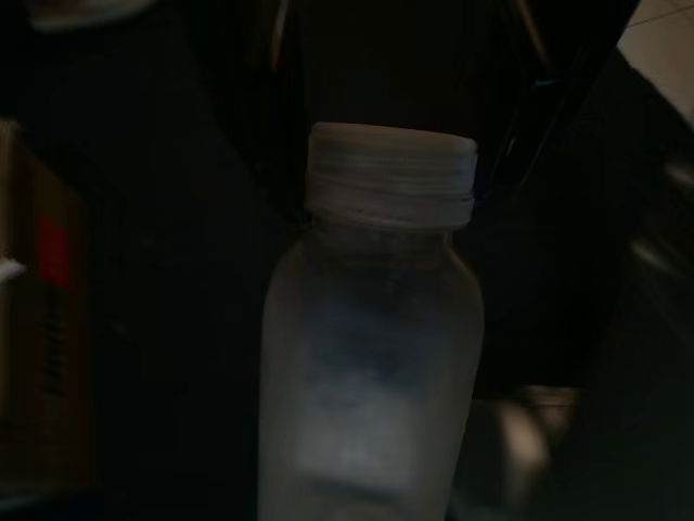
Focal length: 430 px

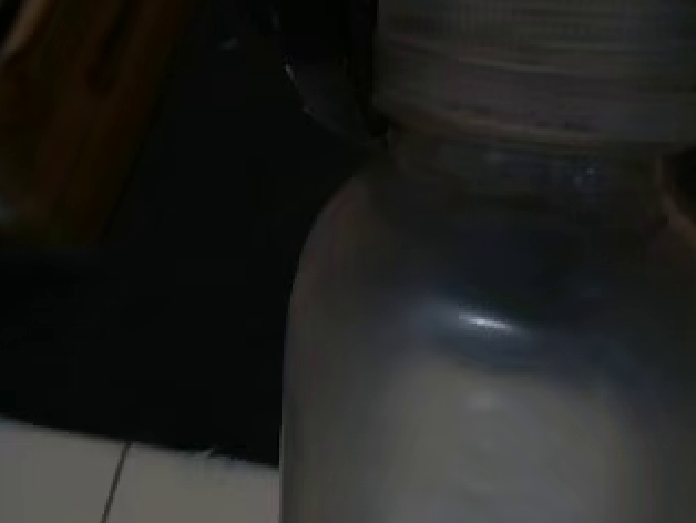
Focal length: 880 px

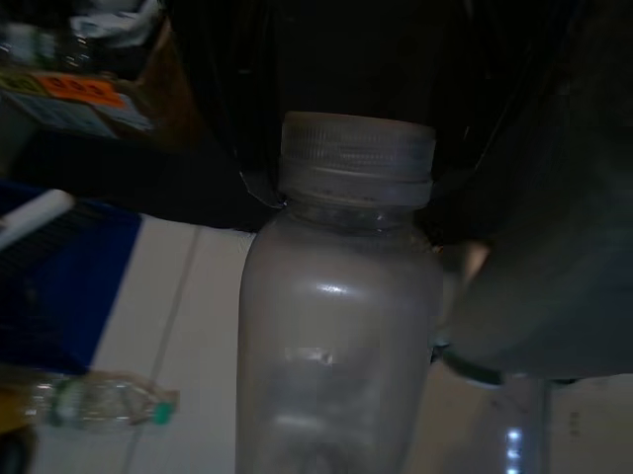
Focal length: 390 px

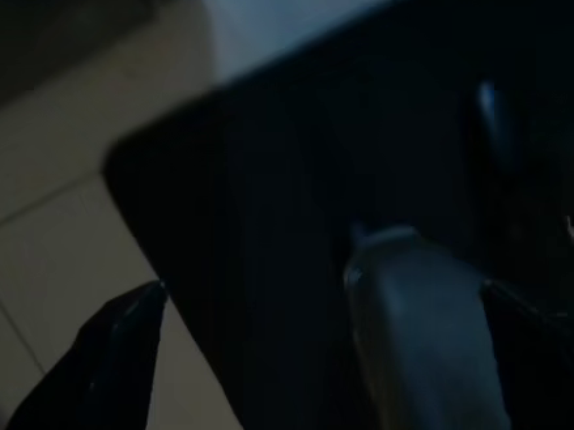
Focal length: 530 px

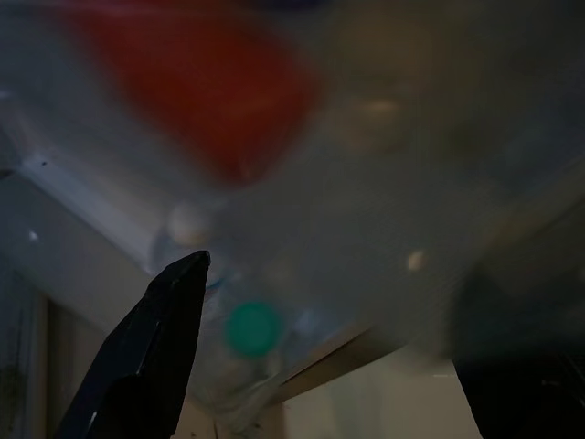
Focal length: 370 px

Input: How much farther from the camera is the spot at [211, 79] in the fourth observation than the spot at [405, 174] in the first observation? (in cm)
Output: 55.2cm
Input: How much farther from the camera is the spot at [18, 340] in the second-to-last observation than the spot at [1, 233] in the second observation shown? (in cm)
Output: 17.6cm
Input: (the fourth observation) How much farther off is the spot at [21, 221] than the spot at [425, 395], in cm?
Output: 53.9cm
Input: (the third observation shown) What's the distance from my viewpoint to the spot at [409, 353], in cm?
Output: 10.1cm
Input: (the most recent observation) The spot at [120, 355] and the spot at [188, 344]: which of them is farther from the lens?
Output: the spot at [188, 344]
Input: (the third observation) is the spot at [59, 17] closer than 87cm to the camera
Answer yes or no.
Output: yes
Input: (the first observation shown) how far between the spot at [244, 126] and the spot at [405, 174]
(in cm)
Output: 3.1cm
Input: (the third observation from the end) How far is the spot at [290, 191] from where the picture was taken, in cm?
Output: 9.0cm
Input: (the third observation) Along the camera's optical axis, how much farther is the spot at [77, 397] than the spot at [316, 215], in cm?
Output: 37.6cm
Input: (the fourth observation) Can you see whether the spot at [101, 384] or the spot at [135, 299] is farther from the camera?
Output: the spot at [135, 299]
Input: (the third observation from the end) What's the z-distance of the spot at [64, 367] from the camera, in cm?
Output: 48.7cm
